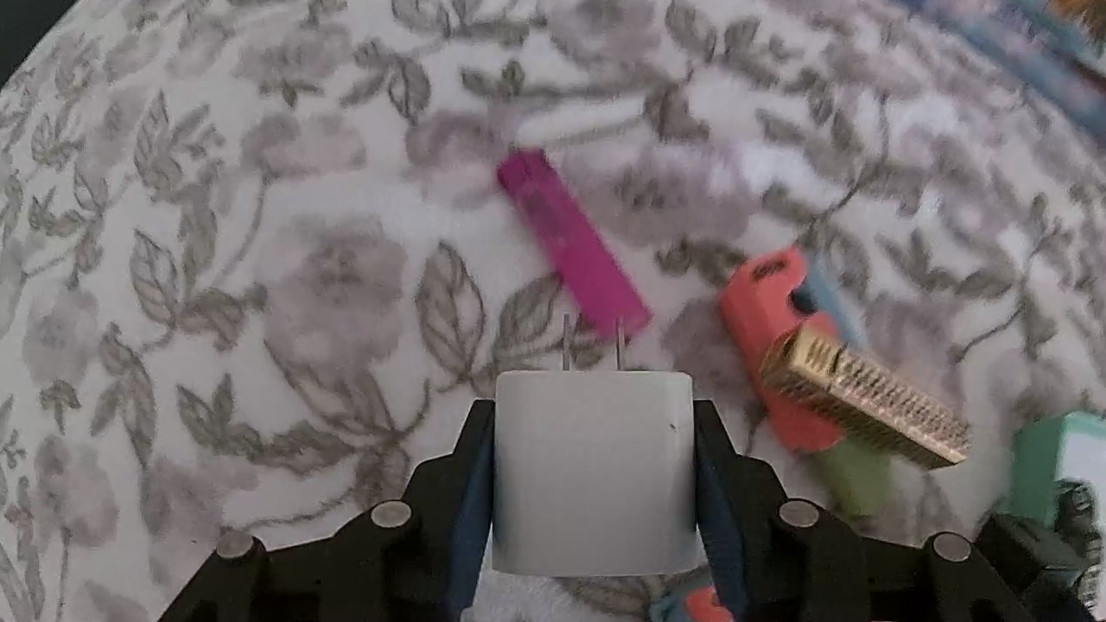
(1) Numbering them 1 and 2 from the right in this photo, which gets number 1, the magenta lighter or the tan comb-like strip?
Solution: The tan comb-like strip
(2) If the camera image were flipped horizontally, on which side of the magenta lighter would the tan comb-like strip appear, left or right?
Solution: Left
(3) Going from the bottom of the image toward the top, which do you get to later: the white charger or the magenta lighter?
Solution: The magenta lighter
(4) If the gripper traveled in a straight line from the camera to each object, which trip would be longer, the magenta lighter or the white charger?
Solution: The magenta lighter
